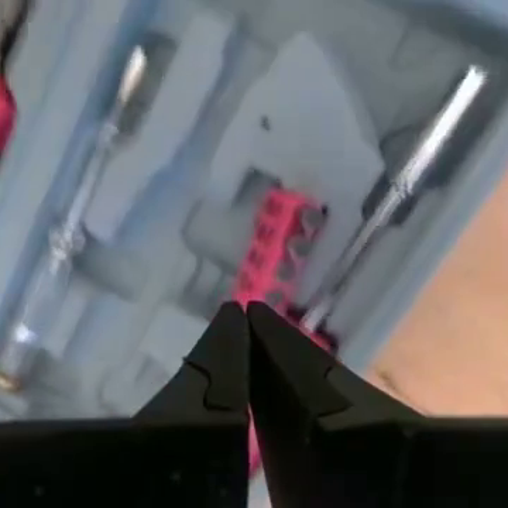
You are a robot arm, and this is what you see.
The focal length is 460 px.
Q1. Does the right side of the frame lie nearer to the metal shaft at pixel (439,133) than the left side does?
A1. Yes

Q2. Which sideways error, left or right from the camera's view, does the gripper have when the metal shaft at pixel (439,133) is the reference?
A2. Left

